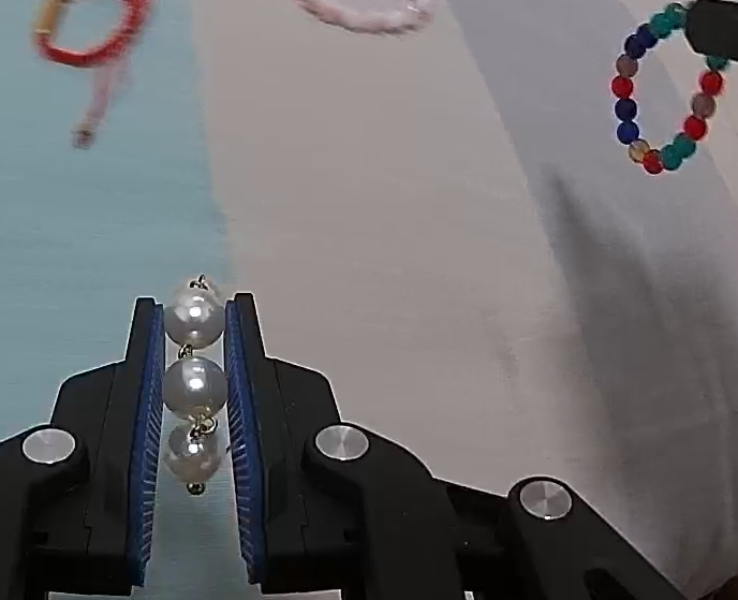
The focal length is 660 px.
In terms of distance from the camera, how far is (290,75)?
1.010ft

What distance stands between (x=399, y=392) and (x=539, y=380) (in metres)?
0.063

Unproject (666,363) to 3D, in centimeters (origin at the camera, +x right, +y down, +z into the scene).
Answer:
(14.4, 3.6, 29.4)

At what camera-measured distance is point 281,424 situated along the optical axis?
0.087 meters

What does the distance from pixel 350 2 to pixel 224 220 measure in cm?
15.9

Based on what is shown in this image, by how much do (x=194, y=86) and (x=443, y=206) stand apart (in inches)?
5.11

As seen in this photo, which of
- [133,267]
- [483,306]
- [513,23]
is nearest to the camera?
[133,267]

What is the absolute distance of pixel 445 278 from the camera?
28.3 cm

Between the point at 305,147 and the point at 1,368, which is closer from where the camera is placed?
the point at 1,368

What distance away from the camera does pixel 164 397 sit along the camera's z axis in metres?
0.110

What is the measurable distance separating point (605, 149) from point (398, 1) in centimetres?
14.4

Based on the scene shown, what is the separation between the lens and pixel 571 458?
26.4 cm

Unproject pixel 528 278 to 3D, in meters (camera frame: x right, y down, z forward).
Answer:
(0.072, -0.007, 0.294)

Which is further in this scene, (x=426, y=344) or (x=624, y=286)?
(x=624, y=286)

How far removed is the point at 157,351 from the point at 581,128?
0.300m

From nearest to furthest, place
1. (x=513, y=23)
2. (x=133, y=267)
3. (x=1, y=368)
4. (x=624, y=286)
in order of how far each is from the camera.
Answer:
1. (x=1, y=368)
2. (x=133, y=267)
3. (x=624, y=286)
4. (x=513, y=23)

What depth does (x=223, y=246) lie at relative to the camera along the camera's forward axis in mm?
263

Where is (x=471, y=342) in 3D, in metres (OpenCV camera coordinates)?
(0.043, 0.019, 0.274)

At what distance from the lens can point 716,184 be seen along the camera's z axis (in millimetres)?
355

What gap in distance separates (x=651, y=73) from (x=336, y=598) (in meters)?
0.348

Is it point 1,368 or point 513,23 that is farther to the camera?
point 513,23

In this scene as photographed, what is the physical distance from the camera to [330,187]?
28.7 cm

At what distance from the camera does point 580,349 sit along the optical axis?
286mm
